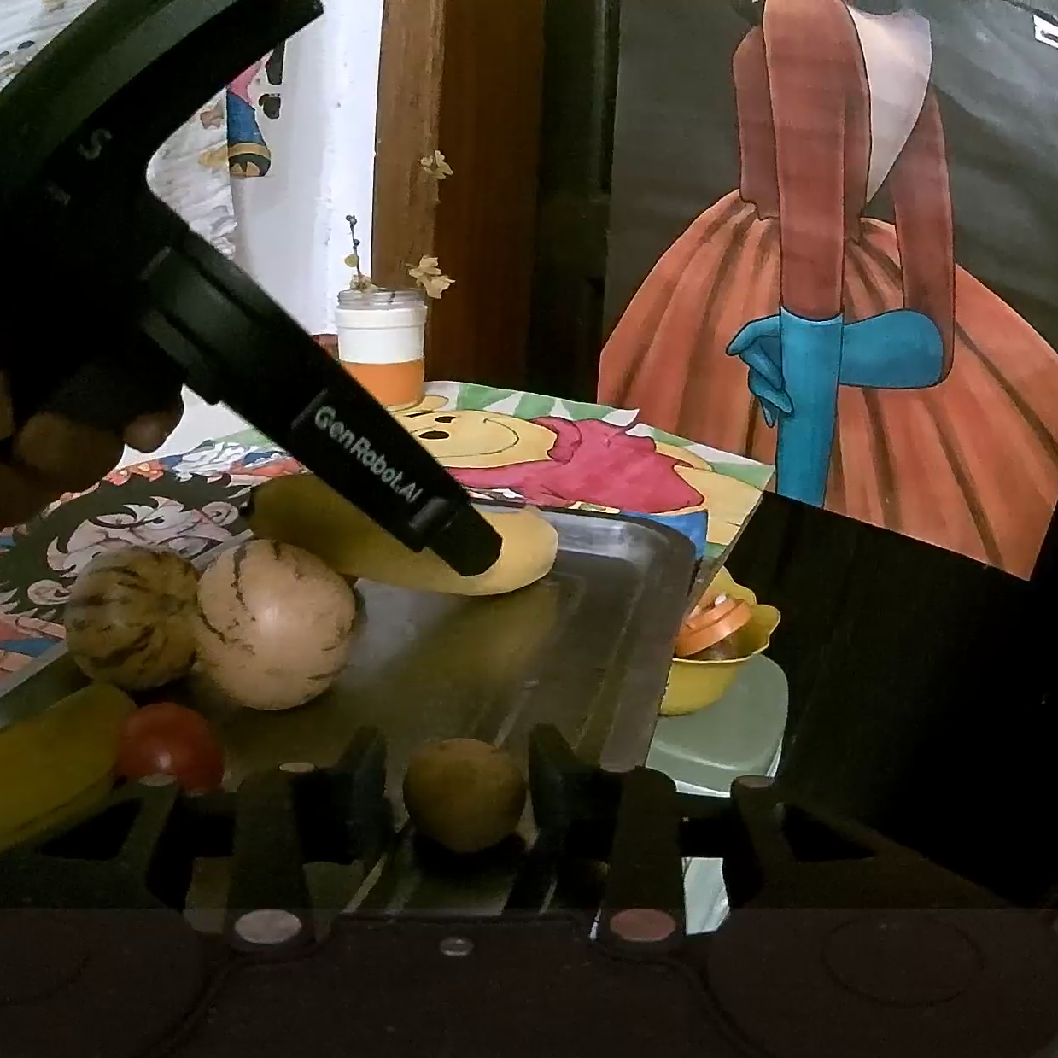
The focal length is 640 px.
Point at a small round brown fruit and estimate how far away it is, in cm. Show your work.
Location: (460, 788)
Edges: (406, 776), (521, 814)
Size in the image = √((521 - 406)² + (814 - 776)²) = 121 px
Actual size ≈ 2.7 cm
Depth = focal length · actual size / size in the image = 640 · 2.7 / 121 = 14.3 cm
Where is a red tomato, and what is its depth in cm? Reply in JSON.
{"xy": [166, 741], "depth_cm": 15.1}
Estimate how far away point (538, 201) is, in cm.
68.9
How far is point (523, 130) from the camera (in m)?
0.612
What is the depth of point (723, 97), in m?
0.508
